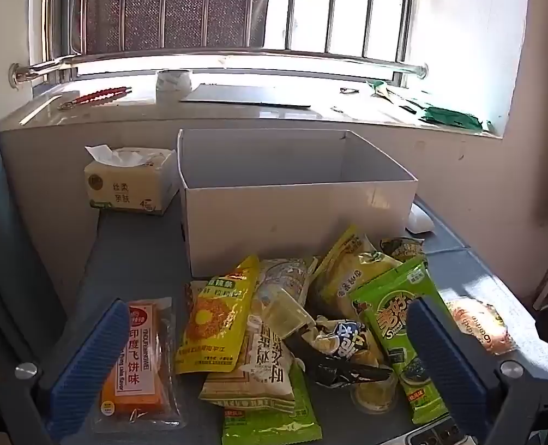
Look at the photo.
- What is the depth separation between the spot at pixel <456, 278> and the spot at pixel <284, 61>, the farther of the two in inches? Number only.
= 21.2
- What is the depth separation between the spot at pixel <309, 361> and the spot at pixel <243, 169>, the farther of the two in inches? Number only.
= 11.6
- What is the depth separation between the spot at pixel <369, 311> and the spot at pixel <212, 270>, the farther of the two in inches? Number only.
= 3.9
- What's the depth of the spot at pixel <94, 216> in this frame in inches? Number only.
= 24.3
- Estimate the true distance between the spot at pixel <243, 169> and the spot at pixel <94, 216>. Measure in inches. Number only.
= 13.1
